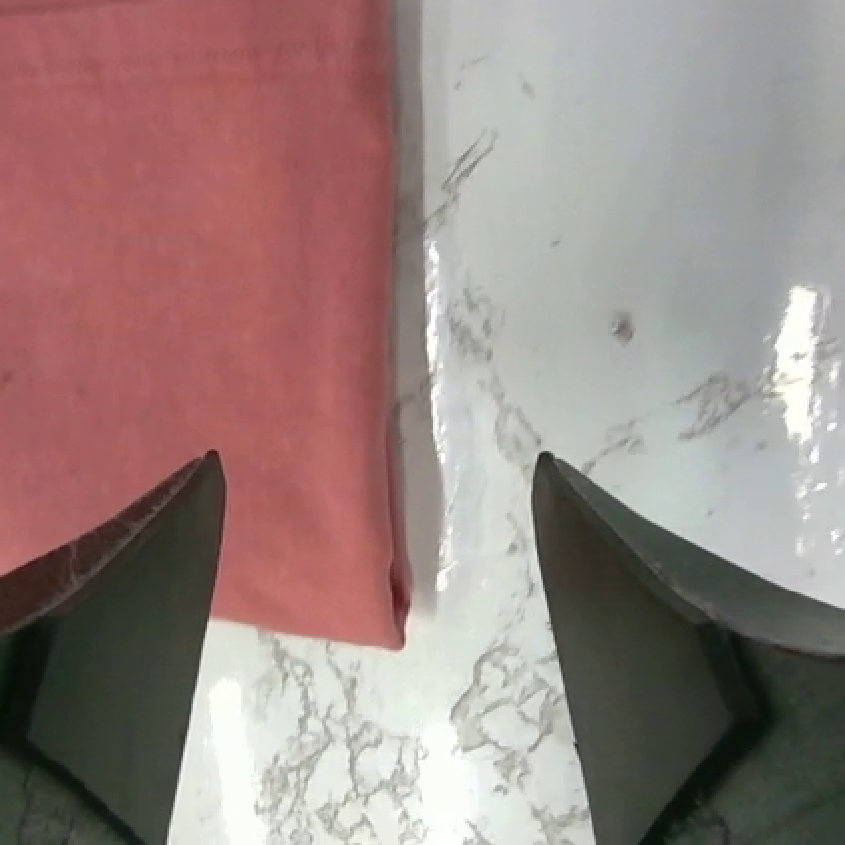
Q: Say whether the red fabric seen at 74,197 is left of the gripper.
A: yep
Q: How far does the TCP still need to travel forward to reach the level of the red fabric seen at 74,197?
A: 10 centimetres
